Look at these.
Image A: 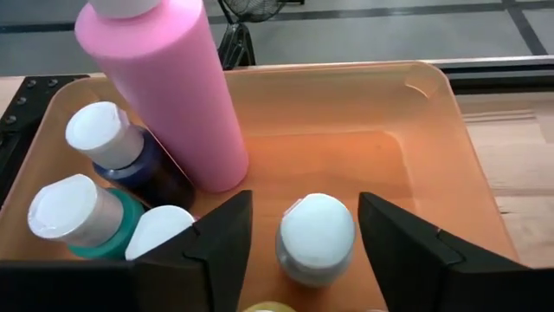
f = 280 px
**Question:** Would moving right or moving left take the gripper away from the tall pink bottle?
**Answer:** right

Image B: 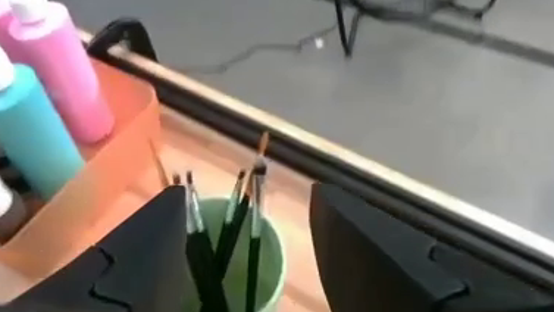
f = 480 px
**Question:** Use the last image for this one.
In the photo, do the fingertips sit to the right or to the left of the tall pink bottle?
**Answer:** right

